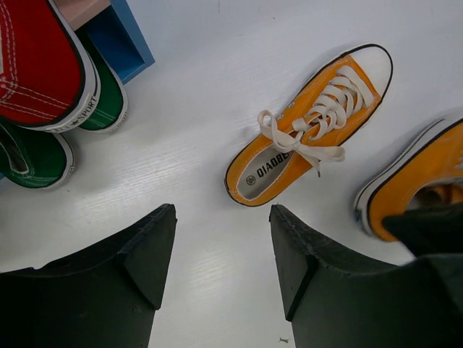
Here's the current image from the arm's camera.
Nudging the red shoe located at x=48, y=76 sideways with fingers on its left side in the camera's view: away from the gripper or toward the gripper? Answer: toward the gripper
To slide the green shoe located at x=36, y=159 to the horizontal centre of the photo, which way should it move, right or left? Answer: right
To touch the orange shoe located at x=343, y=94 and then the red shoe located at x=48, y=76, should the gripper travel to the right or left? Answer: left
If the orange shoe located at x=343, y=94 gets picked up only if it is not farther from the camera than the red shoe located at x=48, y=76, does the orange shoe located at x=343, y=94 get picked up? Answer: no
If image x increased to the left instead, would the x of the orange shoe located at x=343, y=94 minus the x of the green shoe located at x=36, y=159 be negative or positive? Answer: negative
